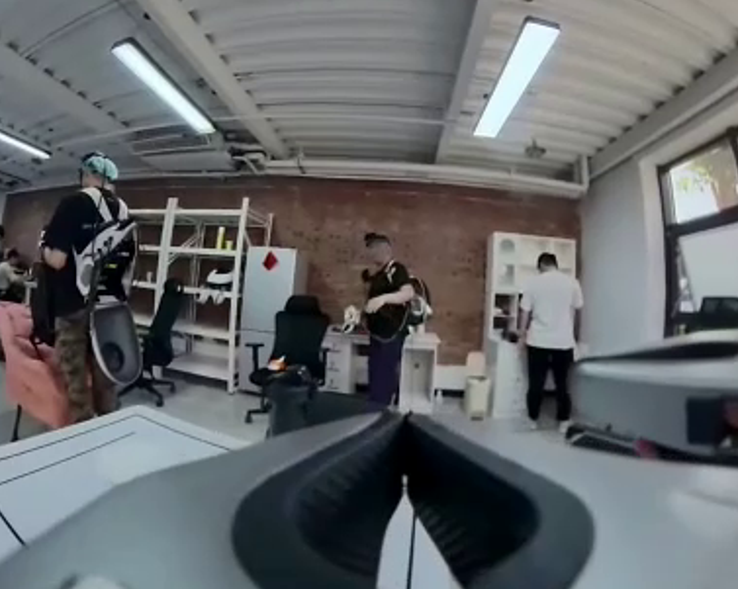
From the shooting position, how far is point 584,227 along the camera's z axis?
2.953 metres

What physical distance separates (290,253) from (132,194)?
305.9cm

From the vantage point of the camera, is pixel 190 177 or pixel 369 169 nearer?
pixel 369 169

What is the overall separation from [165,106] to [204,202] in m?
1.308

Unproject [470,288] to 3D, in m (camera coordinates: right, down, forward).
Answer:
(1.144, -0.057, 3.201)

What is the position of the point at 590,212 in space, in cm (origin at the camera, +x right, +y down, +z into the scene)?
(258.7, -93.4, 282.6)

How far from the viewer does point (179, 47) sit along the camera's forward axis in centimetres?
142.5

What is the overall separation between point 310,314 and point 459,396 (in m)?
1.836

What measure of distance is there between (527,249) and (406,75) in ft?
6.958

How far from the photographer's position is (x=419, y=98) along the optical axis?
7.265ft

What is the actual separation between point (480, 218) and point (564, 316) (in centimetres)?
156.7

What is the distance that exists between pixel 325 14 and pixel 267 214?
2.335 m

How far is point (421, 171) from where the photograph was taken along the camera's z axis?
2891mm

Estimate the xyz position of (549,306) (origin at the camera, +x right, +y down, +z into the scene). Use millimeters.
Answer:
(1446, 117, 2135)

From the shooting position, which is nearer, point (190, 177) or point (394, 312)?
point (394, 312)

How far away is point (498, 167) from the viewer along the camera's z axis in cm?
327.1

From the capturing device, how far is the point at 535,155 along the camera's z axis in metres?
2.161

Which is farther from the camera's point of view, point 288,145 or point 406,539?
point 288,145

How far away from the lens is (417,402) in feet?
9.486

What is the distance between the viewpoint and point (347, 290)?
3347mm

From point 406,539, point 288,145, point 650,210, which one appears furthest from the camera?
point 288,145

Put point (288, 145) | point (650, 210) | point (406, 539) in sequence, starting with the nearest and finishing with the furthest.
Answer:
point (406, 539) → point (650, 210) → point (288, 145)

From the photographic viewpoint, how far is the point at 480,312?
3185 mm
